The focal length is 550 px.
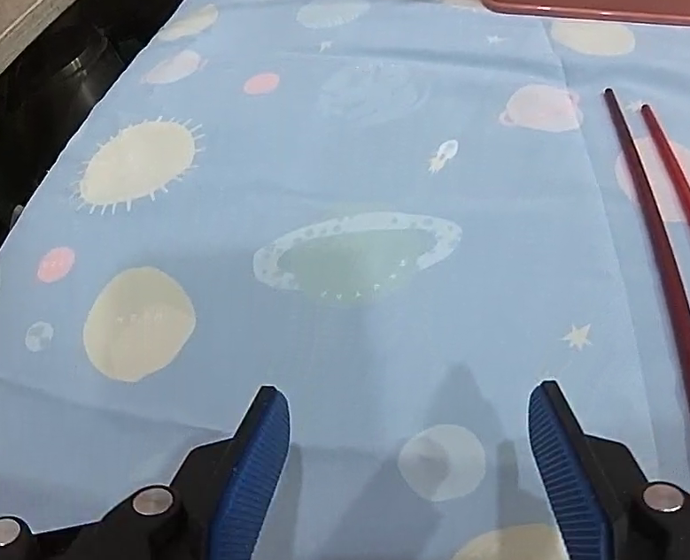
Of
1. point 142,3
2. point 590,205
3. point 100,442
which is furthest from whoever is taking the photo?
point 142,3

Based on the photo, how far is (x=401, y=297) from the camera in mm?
184

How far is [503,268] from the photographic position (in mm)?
185

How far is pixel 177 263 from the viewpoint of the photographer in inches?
8.19

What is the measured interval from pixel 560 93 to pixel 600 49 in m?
0.05

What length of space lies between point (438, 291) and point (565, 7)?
0.22 metres

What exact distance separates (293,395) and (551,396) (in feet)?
0.28

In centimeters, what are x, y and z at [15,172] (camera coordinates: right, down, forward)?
(-36.0, -10.9, 50.5)

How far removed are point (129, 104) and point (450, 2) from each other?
0.665ft

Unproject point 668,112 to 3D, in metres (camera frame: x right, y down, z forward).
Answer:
(0.154, -0.080, 0.219)

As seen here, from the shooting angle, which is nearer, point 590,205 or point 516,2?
point 590,205

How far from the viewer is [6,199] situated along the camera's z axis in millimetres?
511

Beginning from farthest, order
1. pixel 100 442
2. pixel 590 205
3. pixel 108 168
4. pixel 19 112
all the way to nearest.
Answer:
pixel 19 112 > pixel 108 168 > pixel 590 205 > pixel 100 442

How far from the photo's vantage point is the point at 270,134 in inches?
9.64

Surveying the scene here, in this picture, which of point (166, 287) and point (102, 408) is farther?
point (166, 287)

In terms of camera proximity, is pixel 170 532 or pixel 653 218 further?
pixel 653 218

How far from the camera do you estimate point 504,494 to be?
0.463 ft

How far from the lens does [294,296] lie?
0.19 m

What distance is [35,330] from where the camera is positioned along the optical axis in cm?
19.9

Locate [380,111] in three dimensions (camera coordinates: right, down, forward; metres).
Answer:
(0.016, -0.078, 0.244)

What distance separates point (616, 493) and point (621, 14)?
0.30 m

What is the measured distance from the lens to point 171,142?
9.99 inches

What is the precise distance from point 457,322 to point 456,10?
8.47 inches
